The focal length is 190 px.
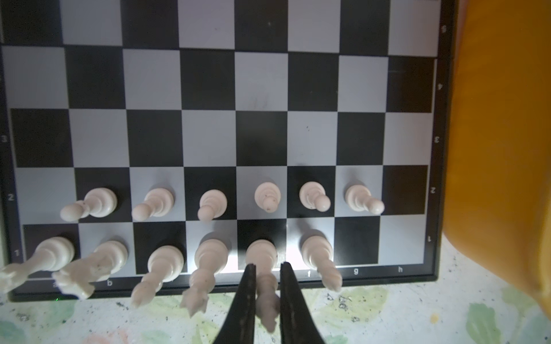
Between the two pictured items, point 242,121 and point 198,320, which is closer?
point 242,121

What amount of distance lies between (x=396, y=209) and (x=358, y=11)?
120mm

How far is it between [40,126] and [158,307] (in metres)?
0.132

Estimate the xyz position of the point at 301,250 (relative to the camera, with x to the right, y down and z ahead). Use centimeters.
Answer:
(2.1, 5.1, 12.4)

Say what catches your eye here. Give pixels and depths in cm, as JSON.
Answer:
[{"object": "board", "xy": [262, 134], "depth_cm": 12.0}]

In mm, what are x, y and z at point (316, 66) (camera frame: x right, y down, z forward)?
(29, -57, 119)

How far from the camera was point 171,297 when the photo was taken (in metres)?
0.142

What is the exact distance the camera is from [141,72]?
0.112 m

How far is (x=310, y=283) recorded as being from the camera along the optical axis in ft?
0.424

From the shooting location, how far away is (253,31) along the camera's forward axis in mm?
115

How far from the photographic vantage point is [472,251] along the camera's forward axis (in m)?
0.122

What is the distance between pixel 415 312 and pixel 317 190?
5.46 inches

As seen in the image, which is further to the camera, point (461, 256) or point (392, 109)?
point (461, 256)

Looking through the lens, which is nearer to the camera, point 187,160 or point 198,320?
point 187,160

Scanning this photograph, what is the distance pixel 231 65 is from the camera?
115mm

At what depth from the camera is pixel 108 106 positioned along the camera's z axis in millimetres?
113

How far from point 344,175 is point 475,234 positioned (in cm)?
8.2

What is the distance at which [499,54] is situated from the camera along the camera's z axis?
109 millimetres
